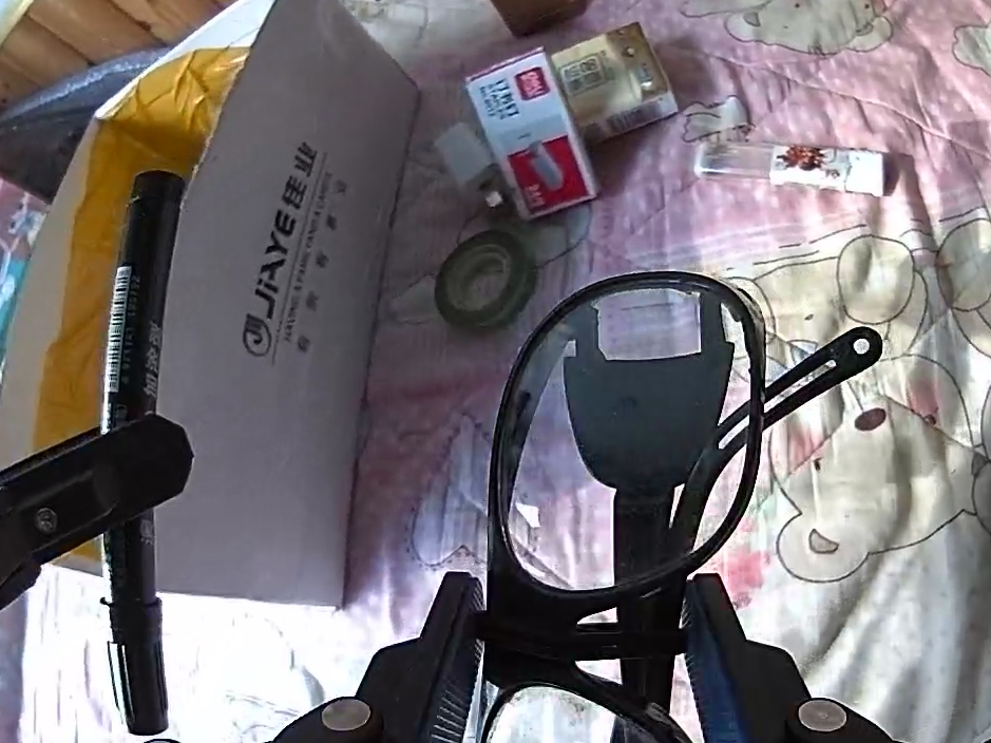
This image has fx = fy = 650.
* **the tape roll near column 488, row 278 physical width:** 4.9 centimeters
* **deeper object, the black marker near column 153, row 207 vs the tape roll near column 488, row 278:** the tape roll
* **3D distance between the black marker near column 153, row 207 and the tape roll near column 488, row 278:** 18.2 centimeters
